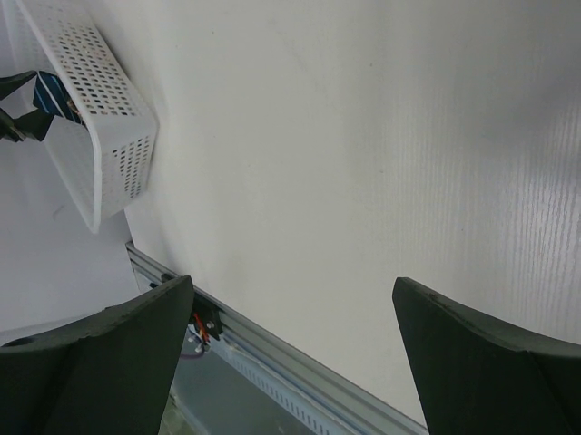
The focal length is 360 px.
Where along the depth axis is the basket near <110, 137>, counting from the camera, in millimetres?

443 mm

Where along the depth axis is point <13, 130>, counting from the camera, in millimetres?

561 mm

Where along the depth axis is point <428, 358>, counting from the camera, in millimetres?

106 mm

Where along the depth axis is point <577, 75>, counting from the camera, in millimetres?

177 mm

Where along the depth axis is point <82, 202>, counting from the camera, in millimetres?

624 mm

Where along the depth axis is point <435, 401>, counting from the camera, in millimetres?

101 mm

